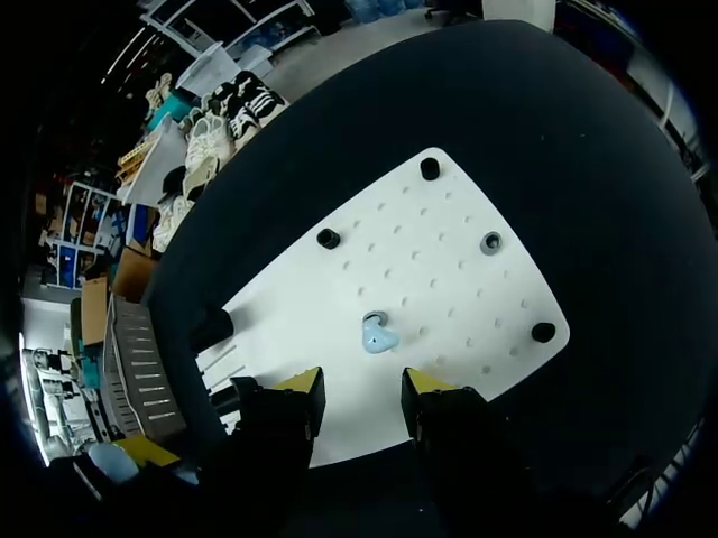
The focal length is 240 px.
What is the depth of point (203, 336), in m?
0.162
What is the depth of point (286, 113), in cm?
21.1
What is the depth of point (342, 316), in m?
0.148
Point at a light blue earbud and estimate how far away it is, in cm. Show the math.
Location: (379, 333)
Edges: (363, 341), (386, 327)
Size in the image = sqrt((386 - 363)^2 + (341 - 327)^2) = 27 px
True size: about 1.3 cm
Depth = focal length * true size / size in the image = 240 * 1.3 / 27 = 11.6 cm
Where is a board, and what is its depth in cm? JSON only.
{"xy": [449, 280], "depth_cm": 12.9}
